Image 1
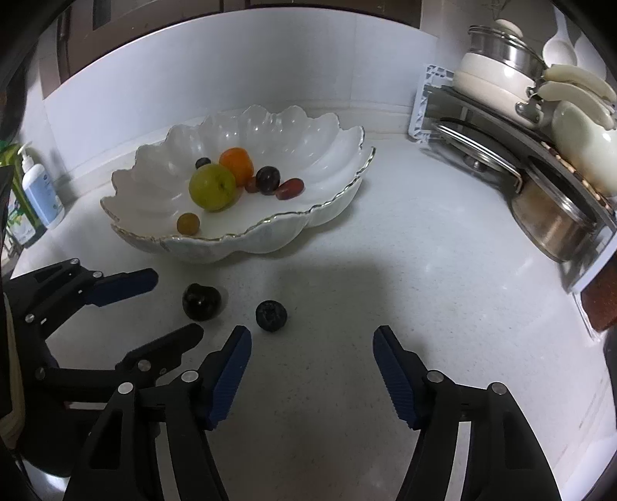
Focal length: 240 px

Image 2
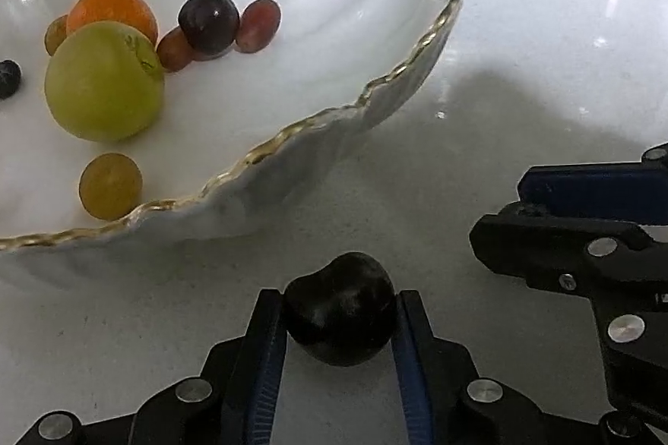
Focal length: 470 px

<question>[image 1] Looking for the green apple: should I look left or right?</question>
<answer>left</answer>
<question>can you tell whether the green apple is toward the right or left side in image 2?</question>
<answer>left</answer>
